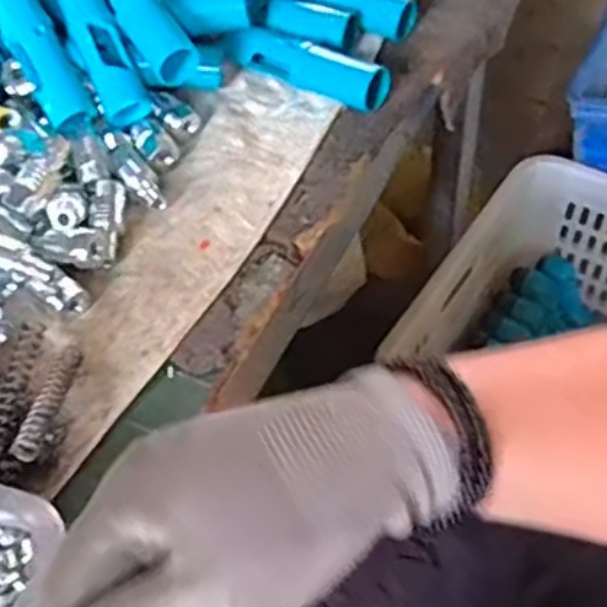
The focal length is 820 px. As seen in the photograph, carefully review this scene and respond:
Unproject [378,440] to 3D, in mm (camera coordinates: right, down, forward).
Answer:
(24, 44, 262)

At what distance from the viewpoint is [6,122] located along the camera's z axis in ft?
1.62

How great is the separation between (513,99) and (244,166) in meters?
1.17

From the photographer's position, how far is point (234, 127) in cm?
53.6

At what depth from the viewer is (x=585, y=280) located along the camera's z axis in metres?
1.05

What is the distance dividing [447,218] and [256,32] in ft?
1.37

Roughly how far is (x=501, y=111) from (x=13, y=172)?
126.0 cm

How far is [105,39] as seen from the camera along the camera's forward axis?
1.721 ft

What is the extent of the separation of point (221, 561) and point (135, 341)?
0.21m

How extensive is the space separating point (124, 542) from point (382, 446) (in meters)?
0.09

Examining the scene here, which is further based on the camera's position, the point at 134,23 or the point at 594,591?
the point at 134,23

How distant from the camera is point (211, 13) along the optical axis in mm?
545

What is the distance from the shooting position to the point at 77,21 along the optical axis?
20.41 inches

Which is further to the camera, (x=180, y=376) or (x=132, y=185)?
(x=132, y=185)

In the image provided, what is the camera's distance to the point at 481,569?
439 millimetres

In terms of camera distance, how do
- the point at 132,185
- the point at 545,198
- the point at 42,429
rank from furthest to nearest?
the point at 545,198
the point at 132,185
the point at 42,429

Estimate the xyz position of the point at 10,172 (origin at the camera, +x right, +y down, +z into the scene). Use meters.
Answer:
(-0.174, -0.078, 0.475)

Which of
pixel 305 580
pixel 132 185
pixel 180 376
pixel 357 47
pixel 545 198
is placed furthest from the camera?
pixel 545 198

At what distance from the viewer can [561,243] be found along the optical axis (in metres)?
1.02

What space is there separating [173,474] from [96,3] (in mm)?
373

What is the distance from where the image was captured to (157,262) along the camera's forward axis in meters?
0.47

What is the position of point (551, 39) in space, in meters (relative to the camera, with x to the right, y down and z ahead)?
(0.499, -0.533, 1.664)

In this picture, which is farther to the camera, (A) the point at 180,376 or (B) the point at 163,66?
(B) the point at 163,66
